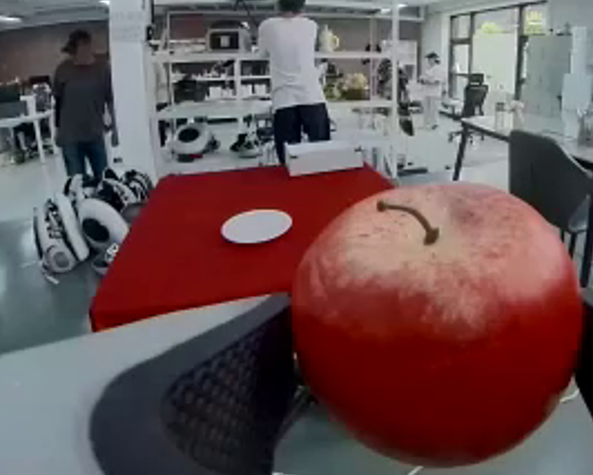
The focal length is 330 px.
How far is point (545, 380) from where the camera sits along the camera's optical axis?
0.07m

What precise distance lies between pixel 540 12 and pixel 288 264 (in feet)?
19.56

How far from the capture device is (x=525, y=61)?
13.561ft

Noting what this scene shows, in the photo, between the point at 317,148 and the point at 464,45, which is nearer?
the point at 317,148

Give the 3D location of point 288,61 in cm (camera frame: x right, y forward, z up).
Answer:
(-10.5, 196.1, 106.2)

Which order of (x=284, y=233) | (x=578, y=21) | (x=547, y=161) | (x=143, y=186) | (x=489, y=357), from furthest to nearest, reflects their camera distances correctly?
(x=578, y=21)
(x=143, y=186)
(x=547, y=161)
(x=284, y=233)
(x=489, y=357)

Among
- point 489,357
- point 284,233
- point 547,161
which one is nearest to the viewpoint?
point 489,357

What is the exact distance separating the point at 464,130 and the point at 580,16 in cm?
378.8

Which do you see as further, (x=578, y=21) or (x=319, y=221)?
(x=578, y=21)

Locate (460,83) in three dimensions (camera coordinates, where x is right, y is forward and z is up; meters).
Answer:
(2.820, 5.081, 2.707)

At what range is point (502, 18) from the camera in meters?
4.17

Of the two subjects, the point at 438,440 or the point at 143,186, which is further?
the point at 143,186

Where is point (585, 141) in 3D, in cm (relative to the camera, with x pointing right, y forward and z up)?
(127.5, 109.6, 36.9)

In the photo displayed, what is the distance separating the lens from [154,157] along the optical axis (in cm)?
267.3

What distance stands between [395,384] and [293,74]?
218.5cm

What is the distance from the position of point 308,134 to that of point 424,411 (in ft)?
7.29

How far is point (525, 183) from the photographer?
124.2 centimetres

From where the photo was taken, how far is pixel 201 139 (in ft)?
9.39

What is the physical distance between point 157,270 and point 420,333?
2.349ft

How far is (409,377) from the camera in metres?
0.08

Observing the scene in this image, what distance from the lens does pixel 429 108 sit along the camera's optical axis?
502.2cm

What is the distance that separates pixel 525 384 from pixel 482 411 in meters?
0.01

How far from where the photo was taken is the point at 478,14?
14.778 feet
